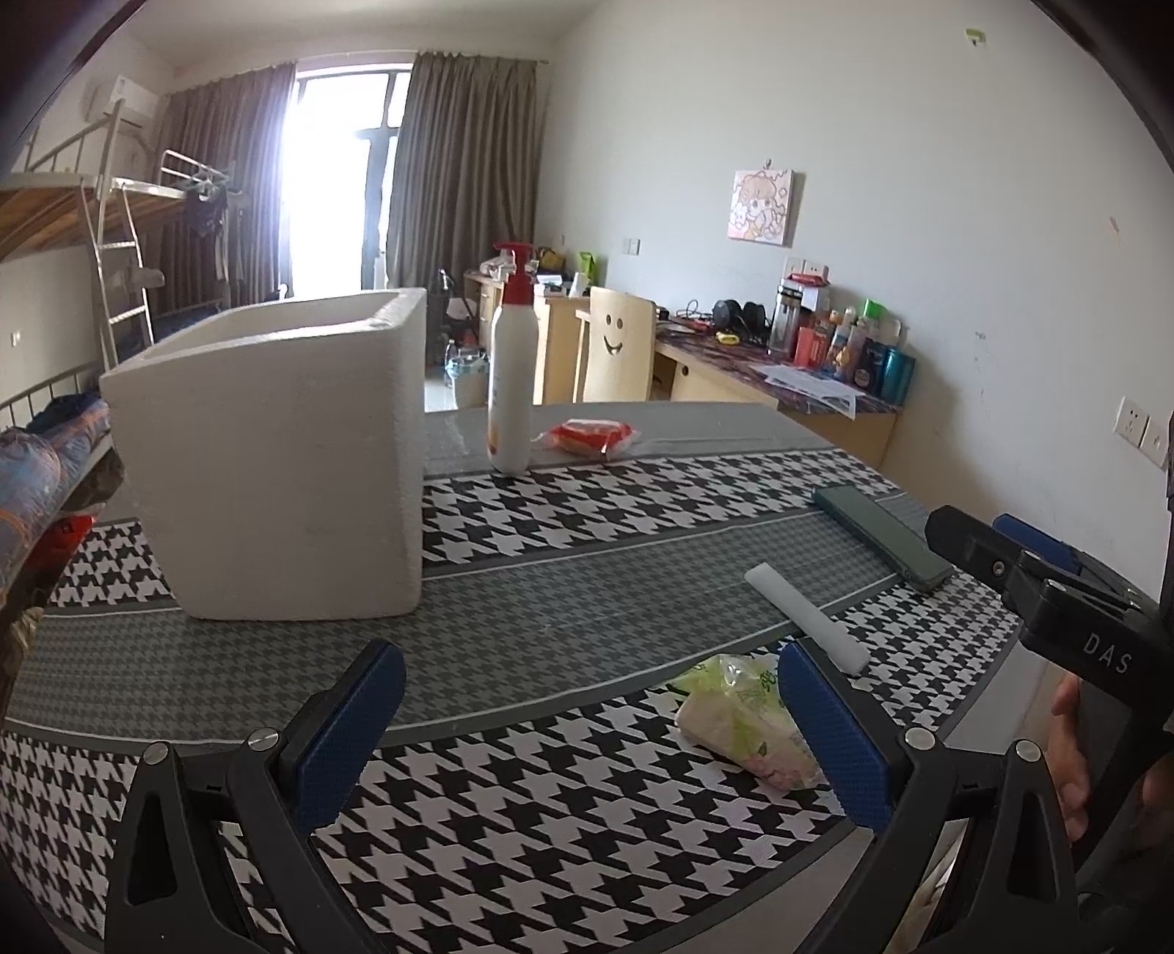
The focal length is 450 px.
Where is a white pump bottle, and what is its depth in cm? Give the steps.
Position in the image: (511, 389)
Endpoints: (491, 357), (536, 361)
Size in the image = √((536 − 491)² + (361 − 357)²) = 45 px
True size ≈ 3.7 cm
Depth = focal length × true size / size in the image = 450 × 3.7 / 45 = 37.0 cm
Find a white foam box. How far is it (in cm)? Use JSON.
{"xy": [294, 455], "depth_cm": 17.2}
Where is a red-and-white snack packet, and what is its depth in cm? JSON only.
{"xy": [591, 437], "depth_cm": 44.1}
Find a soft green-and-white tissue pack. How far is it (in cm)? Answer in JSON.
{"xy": [742, 723], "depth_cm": 18.9}
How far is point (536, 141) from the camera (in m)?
2.794
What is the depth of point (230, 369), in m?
0.140
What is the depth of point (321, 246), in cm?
267.7
